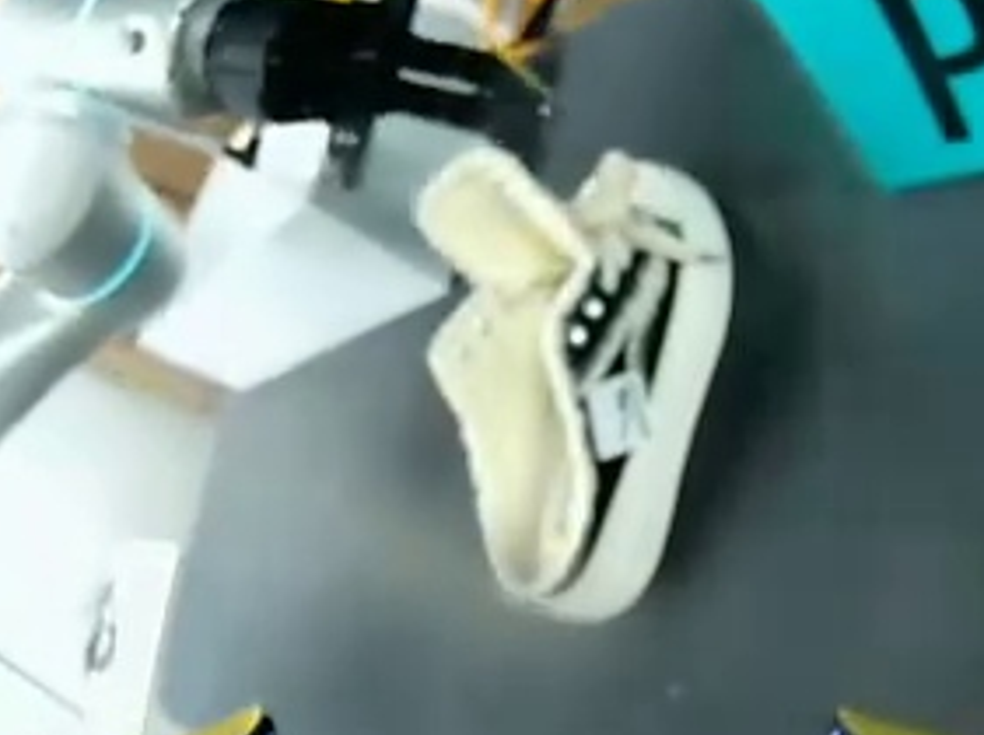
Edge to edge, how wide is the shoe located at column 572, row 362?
133 millimetres, roughly.
